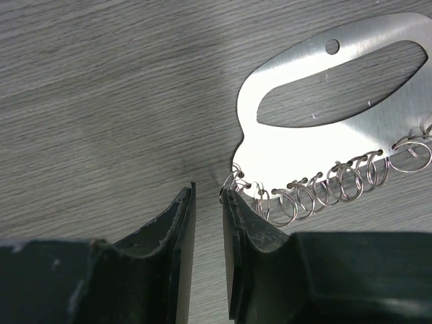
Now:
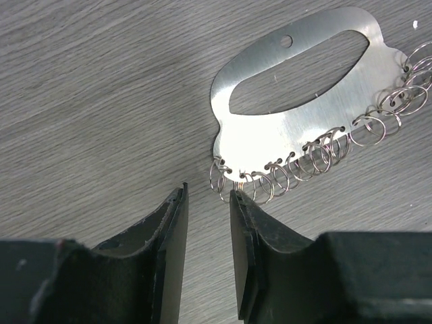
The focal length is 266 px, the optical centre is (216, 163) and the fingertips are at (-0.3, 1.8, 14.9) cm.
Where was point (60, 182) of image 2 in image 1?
[67, 164]
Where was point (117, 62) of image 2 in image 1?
[148, 34]
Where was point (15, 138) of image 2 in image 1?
[21, 108]
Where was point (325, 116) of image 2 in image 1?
[363, 136]
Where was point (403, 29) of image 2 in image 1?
out of view
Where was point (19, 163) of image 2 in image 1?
[24, 137]
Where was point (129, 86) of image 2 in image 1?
[159, 64]
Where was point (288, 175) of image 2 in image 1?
[313, 197]
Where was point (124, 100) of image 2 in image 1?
[151, 80]
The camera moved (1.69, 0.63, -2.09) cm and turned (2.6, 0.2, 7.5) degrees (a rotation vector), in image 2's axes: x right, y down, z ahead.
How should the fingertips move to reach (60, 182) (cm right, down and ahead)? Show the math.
In image 1: (67, 164)
Lens distortion: small
With the camera's turn undone = (67, 164) rotated by (-2.6, -0.2, -7.5) degrees = (68, 196)
Shift in y = 196 - 182 = 14 px
Pixels from centre = 196 - 163 = 33 px
Depth = (focal length × move down - pixels from centre × move ahead) / shift = (266 × 0.63 - 33 × (-2.09)) / 14 = (167.58 - (-68.97)) / 14 = 236.55 / 14 = 16.9 cm
Right of the camera = (x - centre x) × depth / focal length = (60 - 216) × 16.9 / 266 = -9.9 cm
Down from the camera = (y - centre y) × depth / focal length = (182 - 163) × 16.9 / 266 = 1.2 cm
Offset = (right, down, depth) - fingertips = (-9.9, 1.2, 16.9) - (-0.3, 1.8, 14.9) = (-9.6, -0.6, 2.0) cm
Is that point where the fingertips would close? no
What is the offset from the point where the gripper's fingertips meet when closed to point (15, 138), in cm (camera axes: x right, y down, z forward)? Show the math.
In image 1: (21, 108)
Lens distortion: small
With the camera's turn undone = (21, 108) rotated by (-2.6, -0.2, -7.5) degrees = (16, 146)
Shift in y = 146 - 138 = 8 px, too small to triangulate
Depth ≈ 16.3 cm
Right of the camera ≈ -12.5 cm
Down from the camera ≈ -1.6 cm
Offset = (right, down, depth) - fingertips = (-12.5, -1.6, 16.3) - (-0.3, 1.8, 14.9) = (-12.2, -3.4, 1.4) cm
Is that point where the fingertips would close? no
